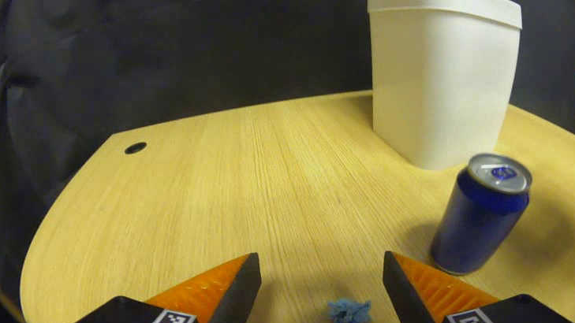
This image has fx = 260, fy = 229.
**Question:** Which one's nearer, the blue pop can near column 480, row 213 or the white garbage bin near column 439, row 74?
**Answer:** the blue pop can

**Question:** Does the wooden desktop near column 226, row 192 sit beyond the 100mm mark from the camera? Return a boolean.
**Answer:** true

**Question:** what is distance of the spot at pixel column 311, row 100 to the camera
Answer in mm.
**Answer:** 609mm

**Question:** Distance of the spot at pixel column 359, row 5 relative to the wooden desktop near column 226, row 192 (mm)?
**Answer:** 524mm

